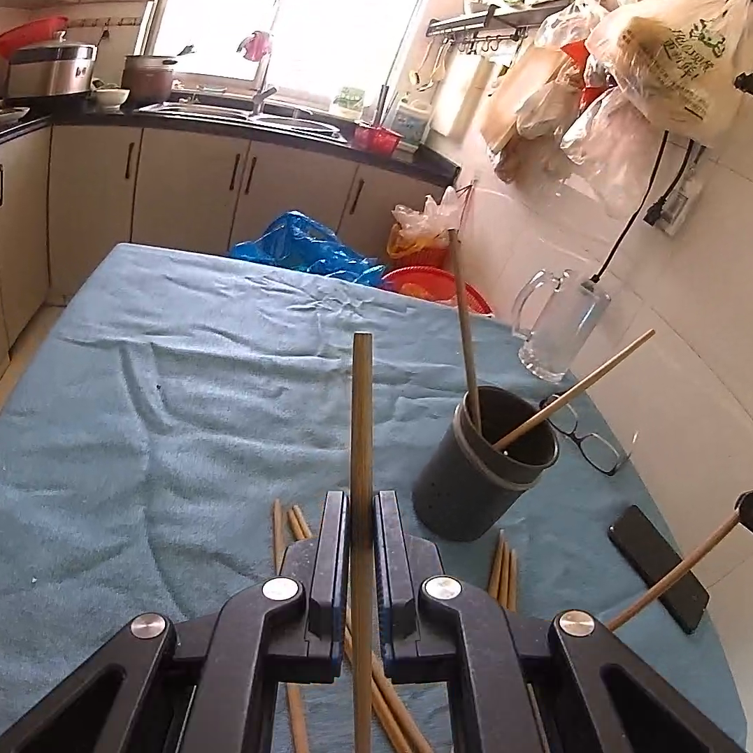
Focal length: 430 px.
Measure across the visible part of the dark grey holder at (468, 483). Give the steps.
Real size ≈ 12.6 cm
Edges: (424, 525), (531, 404)
Apparent size = sqrt((531 - 424)^2 + (525 - 404)^2) = 162 px
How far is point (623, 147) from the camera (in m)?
0.59
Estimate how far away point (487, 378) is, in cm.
52.9
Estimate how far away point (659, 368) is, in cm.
59.4
